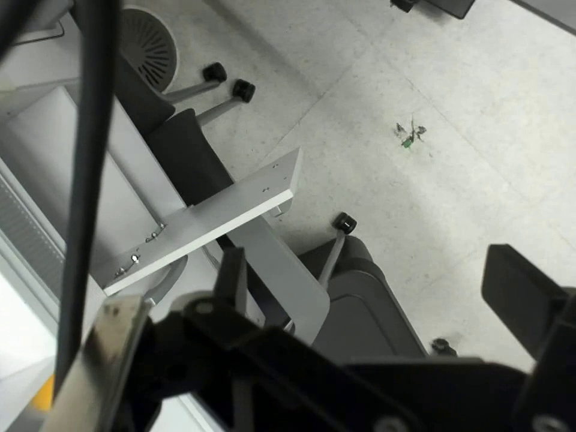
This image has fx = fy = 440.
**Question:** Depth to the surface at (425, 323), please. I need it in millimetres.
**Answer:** Roughly 1377 millimetres from the viewpoint.

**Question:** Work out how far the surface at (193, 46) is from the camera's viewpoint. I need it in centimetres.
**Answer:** About 116.1 centimetres from the camera.

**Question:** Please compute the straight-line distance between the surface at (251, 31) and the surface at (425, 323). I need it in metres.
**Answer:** It comes to 0.996 metres.

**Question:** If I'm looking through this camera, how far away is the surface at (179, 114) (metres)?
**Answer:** Roughly 0.783 metres.

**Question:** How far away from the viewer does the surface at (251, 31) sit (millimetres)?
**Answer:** I'd estimate 1127 millimetres.

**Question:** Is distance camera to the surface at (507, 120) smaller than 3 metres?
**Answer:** Yes.

